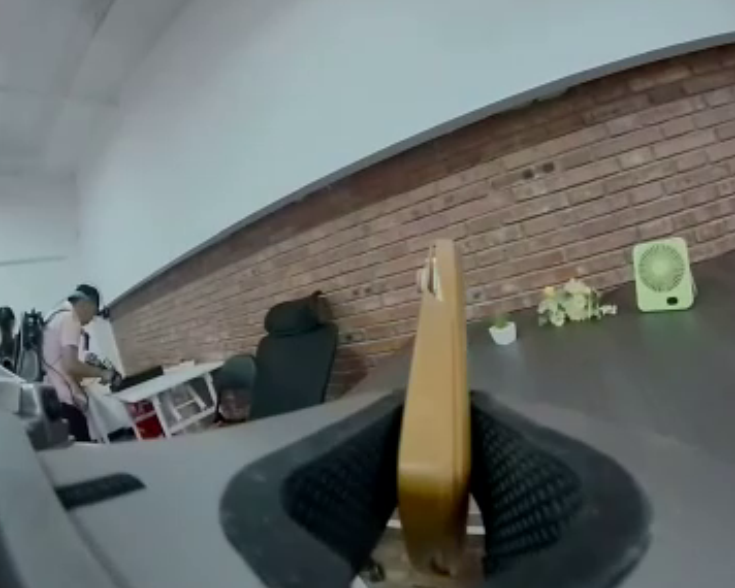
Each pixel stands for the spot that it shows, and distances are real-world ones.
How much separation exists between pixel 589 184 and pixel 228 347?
6.967ft

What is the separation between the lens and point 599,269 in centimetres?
82.4

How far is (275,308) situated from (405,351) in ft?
2.35

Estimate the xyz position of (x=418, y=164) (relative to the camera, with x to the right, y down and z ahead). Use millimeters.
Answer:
(176, -485, 1086)

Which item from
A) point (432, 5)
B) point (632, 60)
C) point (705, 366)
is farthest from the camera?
point (432, 5)

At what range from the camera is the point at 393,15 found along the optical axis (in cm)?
86.3

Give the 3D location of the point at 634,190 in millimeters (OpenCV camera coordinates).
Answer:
(827, -308, 705)

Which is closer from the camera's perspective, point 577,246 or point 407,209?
point 577,246

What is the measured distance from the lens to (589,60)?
1.906ft

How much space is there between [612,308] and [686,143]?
0.63 metres

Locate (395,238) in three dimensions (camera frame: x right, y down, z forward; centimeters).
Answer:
(10.5, -21.7, 120.6)

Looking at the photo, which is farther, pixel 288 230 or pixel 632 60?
pixel 288 230

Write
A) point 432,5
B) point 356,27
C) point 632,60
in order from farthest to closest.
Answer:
point 356,27 > point 432,5 > point 632,60

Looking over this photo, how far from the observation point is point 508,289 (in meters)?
1.01

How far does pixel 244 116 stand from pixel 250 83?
0.529ft

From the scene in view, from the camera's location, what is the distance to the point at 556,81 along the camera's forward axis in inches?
25.98

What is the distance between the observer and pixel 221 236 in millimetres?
1656

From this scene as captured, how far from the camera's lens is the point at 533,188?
0.88 m

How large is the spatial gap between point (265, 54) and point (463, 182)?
1120mm

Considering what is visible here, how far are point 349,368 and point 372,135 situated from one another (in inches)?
39.95

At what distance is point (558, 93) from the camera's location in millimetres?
756

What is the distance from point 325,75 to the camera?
1.07 meters

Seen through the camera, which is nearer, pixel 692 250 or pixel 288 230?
pixel 692 250
